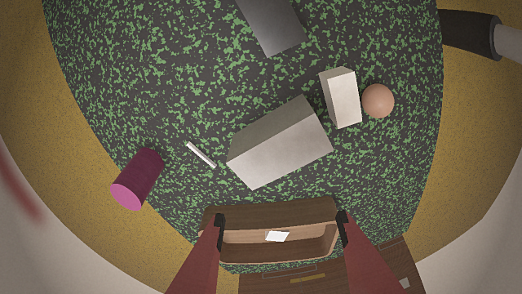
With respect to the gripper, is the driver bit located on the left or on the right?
Left

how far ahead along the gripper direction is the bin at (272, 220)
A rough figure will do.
8 centimetres

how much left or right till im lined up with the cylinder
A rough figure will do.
Left by 17 centimetres

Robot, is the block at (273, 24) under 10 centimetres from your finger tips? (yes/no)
No

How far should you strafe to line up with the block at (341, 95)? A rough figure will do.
Right by 6 centimetres

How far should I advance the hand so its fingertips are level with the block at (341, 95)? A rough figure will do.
9 centimetres

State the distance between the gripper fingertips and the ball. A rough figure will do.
15 centimetres

